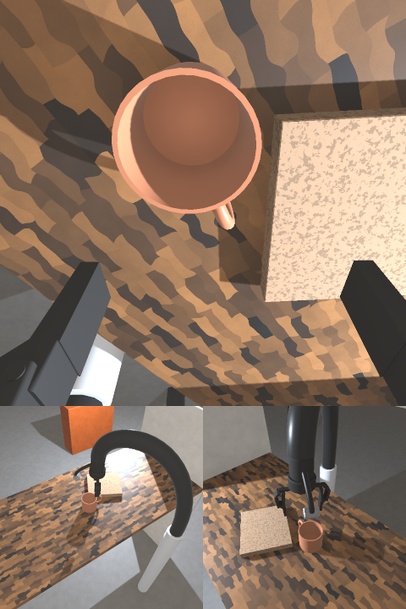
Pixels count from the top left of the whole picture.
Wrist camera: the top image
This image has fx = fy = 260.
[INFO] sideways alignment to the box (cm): right 13.4
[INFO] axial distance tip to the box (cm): 11.4
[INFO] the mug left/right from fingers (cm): left 2.5
